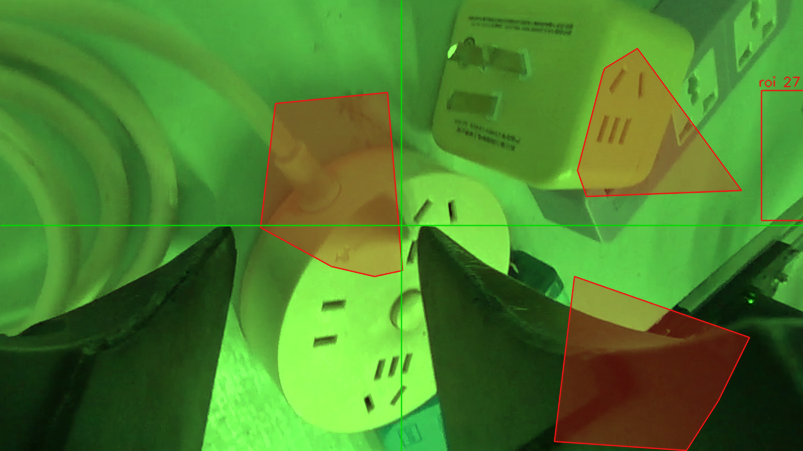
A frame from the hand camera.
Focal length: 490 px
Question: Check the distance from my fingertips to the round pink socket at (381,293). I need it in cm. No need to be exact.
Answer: 3

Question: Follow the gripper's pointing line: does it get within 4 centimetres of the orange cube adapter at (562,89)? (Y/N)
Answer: N

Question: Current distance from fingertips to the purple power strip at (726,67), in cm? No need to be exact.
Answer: 22

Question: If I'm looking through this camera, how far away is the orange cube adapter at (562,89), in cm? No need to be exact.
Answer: 14

